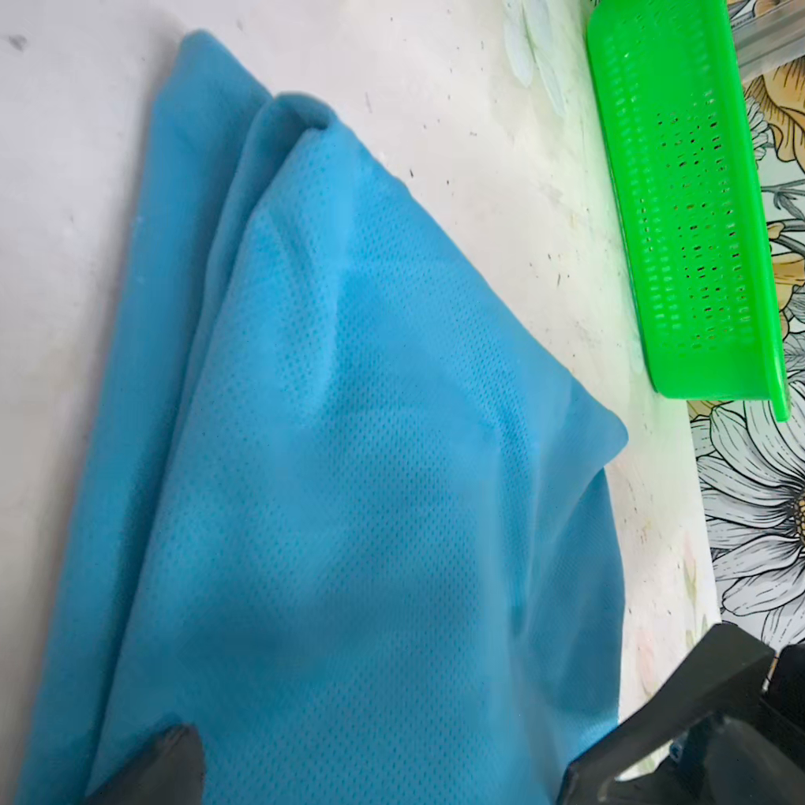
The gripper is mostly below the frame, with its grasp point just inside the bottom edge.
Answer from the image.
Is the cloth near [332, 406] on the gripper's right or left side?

I'm going with left.

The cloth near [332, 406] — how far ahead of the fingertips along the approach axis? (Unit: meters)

0.054 meters more.

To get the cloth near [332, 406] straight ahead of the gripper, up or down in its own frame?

You'd move up.

